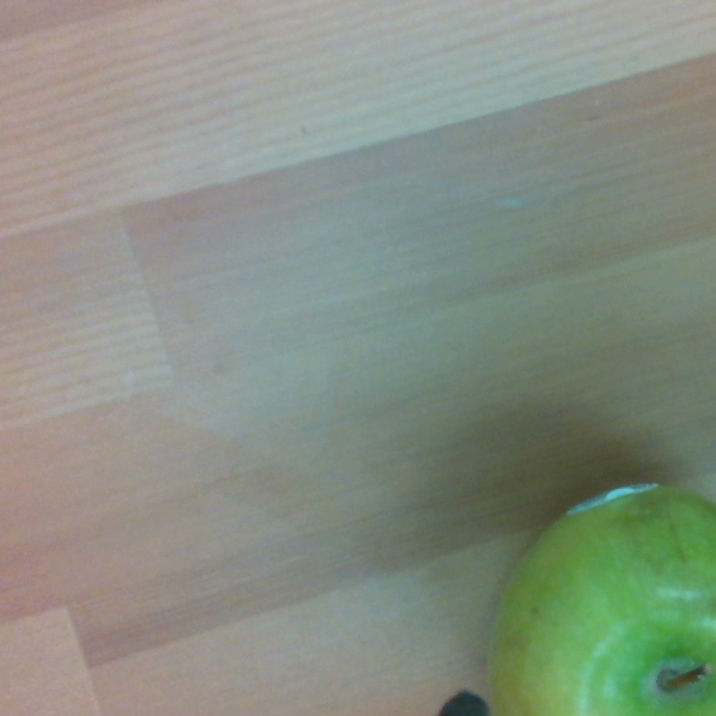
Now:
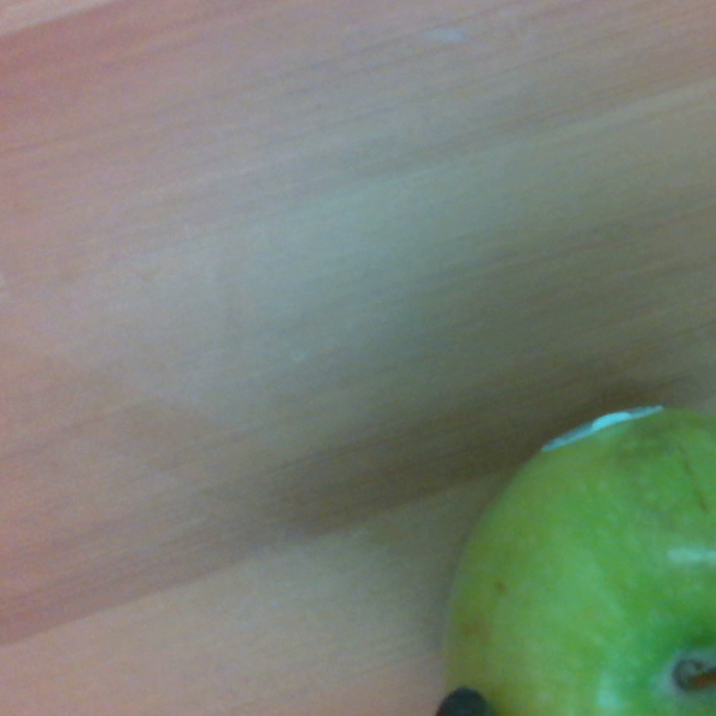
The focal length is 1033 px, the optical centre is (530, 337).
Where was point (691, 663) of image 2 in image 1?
[669, 672]
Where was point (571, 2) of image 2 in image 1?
[601, 178]
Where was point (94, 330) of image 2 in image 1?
[235, 409]
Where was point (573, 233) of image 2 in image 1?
[596, 348]
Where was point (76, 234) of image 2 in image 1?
[226, 338]
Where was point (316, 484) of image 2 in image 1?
[393, 533]
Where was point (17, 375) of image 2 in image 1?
[175, 441]
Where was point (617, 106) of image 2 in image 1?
[632, 255]
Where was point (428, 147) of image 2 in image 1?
[490, 281]
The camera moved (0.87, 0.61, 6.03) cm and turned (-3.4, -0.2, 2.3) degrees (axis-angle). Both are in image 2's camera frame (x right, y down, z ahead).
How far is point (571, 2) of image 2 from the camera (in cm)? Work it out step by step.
Match in image 1: (601, 178)
Lens distortion: small
Without the rotation = (601, 178) rotated by (3.4, 0.2, -2.3) degrees = (598, 112)
Disparity in y = 112 - 2 = 110 px
Pixels from centre = 112 - 337 = -225 px
Depth = (focal length · move down - pixels from centre · move ahead) / disparity = (1033 · 0.61 - (-225) · 6.03) / 110 = (630.13 - (-1356.75)) / 110 = 1986.88 / 110 = 18.1 cm
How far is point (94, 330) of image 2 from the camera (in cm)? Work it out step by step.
Match in image 1: (235, 409)
Lens distortion: small
Without the rotation = (235, 409) rotated by (3.4, 0.2, -2.3) degrees = (242, 359)
Disparity in x = 242 - 94 = 148 px
Pixels from centre = 242 - 530 = -288 px
Depth = (focal length · move right - pixels from centre · move ahead) / disparity = (1033 · 0.87 - (-288) · 6.03) / 148 = (898.71 - (-1736.64)) / 148 = 2635.35 / 148 = 17.8 cm
